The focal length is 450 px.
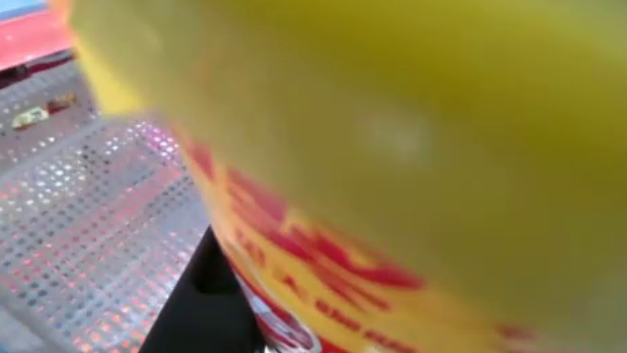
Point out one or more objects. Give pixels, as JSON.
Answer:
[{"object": "yellow-lidded red chip can", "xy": [441, 106]}]

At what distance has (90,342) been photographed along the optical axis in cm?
39.5

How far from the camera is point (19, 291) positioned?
1.314ft

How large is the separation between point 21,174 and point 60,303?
144 mm

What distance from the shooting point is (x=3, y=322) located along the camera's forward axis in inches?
13.23

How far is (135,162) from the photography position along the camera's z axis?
0.522 m

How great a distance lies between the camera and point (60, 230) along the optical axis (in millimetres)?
445

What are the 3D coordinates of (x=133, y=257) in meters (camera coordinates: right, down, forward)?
(-0.183, 0.082, 0.457)

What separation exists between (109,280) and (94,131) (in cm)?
18.2

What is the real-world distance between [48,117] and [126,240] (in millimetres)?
150

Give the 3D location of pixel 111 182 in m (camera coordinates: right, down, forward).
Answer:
(-0.223, 0.007, 0.497)

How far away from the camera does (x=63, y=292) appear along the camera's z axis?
41.2 cm

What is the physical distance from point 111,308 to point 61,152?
7.28 inches

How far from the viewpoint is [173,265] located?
46.5 centimetres

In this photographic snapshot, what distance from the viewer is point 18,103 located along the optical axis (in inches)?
16.86
